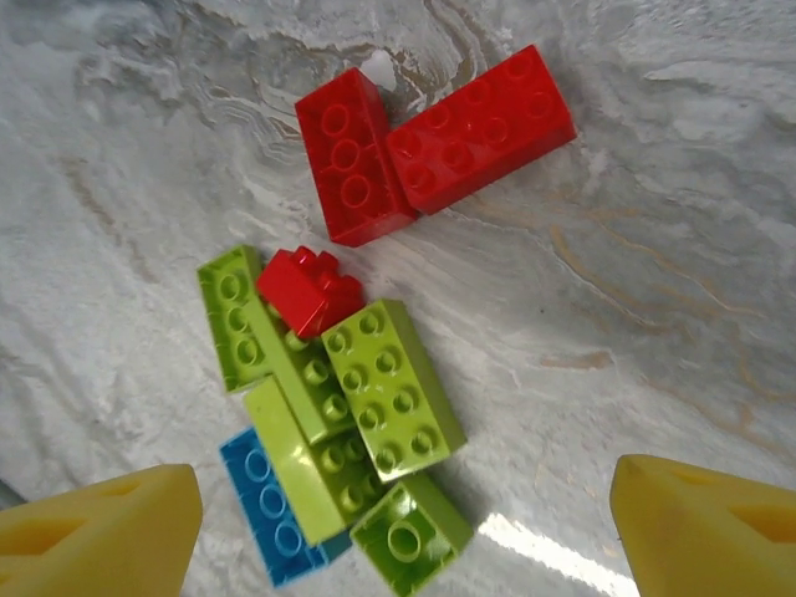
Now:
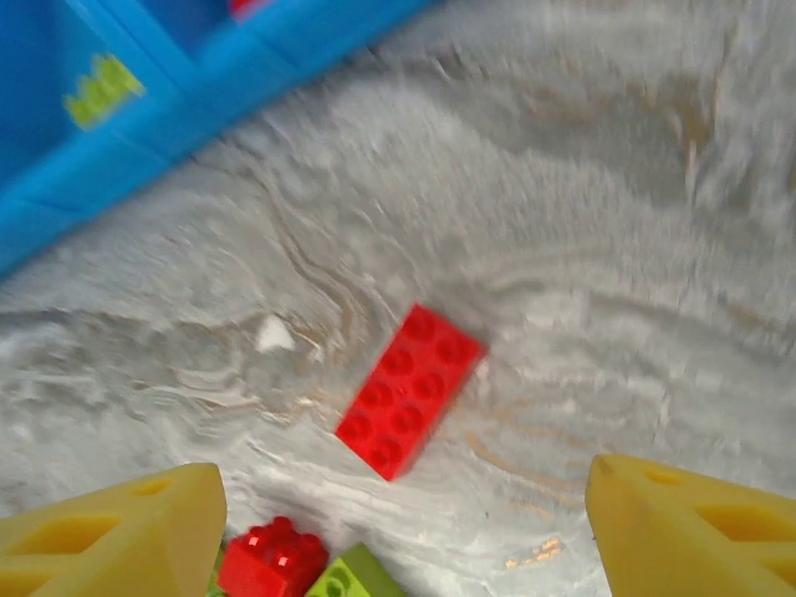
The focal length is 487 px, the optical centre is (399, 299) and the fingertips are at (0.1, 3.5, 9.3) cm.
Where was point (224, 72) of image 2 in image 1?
out of view
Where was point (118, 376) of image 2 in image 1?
[198, 76]
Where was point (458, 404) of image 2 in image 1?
[555, 193]
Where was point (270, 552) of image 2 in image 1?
[314, 275]
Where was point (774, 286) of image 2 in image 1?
out of view
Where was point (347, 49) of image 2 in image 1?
out of view
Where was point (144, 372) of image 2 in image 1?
[226, 79]
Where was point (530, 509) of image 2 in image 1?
[590, 318]
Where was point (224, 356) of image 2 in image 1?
[316, 82]
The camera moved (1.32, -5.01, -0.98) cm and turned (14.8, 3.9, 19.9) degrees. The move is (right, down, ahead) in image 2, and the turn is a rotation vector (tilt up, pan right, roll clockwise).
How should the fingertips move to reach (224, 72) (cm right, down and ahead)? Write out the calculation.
In image 1: out of view, so can't triangulate
Depth: about 20.8 cm
Right of the camera: about -7.6 cm
Down from the camera: about -9.8 cm
Offset = (right, down, depth) - fingertips = (-7.6, -9.8, 20.8) - (0.1, 3.5, 9.3) = (-7.7, -13.3, 11.5) cm
Between the fingers? no
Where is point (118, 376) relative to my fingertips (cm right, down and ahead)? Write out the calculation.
In image 1: (198, 76)
Lens distortion: small
Corrected for the turn = (198, 76) rotated by (-14.8, -3.9, -19.9) degrees = (131, 290)
Parallax in y = 290 - 376 = -86 px
Pixels from centre = 290 - 299 = -9 px
Depth = (focal length * move down - pixels from centre * move ahead) / parallax = (487 * (-5.01) - (-9) * (-0.98)) / (-86) = (-2439.87 - 8.82) / (-86) = -2448.69 / (-86) = 28.5 cm
Right of the camera: about -16.6 cm
Down from the camera: about 4.6 cm
Offset = (right, down, depth) - fingertips = (-16.6, 4.6, 28.5) - (0.1, 3.5, 9.3) = (-16.7, 1.1, 19.2) cm
Between the fingers? no
